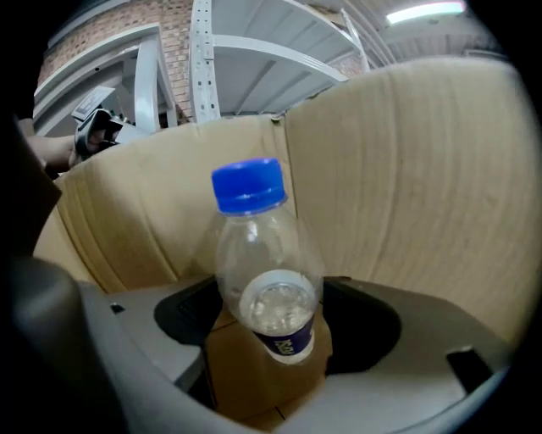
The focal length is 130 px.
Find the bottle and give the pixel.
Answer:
(266, 253)

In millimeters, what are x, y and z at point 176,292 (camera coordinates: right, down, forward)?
(-43, 36, 45)

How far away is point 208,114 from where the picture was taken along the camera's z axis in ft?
0.693

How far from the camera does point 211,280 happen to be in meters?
0.068

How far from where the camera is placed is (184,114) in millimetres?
591

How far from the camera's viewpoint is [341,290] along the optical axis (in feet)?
0.183

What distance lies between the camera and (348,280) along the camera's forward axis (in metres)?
0.061

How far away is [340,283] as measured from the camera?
2.41 inches

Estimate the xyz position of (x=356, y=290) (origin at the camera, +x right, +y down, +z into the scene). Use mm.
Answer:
(40, 36, 49)

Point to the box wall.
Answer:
(407, 170)

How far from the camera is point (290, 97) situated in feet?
1.983

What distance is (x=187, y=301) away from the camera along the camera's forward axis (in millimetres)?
46
